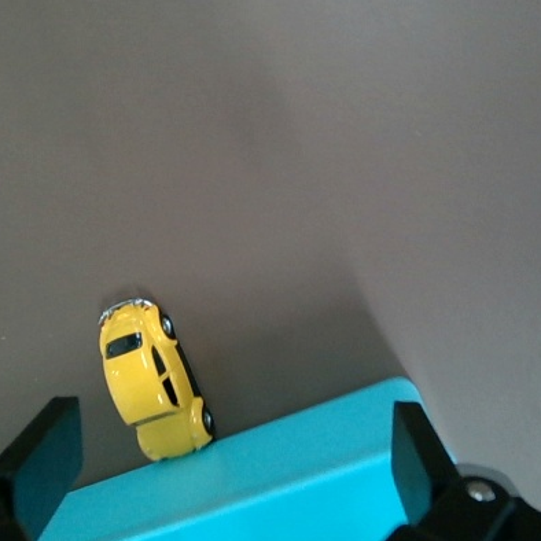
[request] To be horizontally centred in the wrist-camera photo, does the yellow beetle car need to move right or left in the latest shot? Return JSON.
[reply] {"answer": "right"}
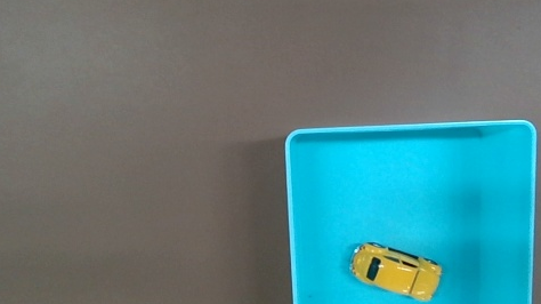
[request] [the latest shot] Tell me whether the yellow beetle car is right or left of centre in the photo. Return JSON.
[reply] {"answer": "right"}
